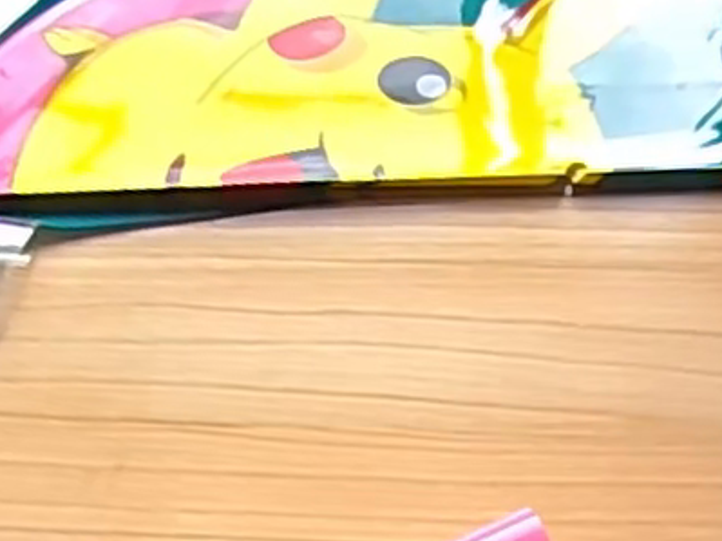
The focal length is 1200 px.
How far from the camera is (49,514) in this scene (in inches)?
20.38

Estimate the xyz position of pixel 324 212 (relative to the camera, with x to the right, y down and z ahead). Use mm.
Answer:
(-17, -29, 603)

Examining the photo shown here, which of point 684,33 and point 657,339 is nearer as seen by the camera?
point 657,339

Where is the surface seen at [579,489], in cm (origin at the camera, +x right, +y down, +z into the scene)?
(9.5, 9.5, 51.3)

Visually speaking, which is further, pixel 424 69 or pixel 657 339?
pixel 424 69

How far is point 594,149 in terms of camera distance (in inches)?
23.64

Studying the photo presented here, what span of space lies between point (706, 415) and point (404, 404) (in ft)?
0.45

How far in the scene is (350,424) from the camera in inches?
21.37

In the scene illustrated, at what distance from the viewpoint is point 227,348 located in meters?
0.57

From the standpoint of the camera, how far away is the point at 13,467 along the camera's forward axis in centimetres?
53.2

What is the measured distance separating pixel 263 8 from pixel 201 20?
3.3cm

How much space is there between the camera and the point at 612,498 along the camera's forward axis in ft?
1.67

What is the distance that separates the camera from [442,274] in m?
0.58

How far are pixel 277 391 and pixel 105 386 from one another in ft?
0.25

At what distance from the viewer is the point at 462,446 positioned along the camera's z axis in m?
0.53

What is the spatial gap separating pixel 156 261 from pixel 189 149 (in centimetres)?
6.0

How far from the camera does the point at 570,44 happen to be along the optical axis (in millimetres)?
635

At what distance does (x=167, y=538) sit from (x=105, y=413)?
2.72 inches

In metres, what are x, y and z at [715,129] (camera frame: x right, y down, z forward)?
(0.184, -0.073, 0.603)

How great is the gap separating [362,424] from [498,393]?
0.06 metres
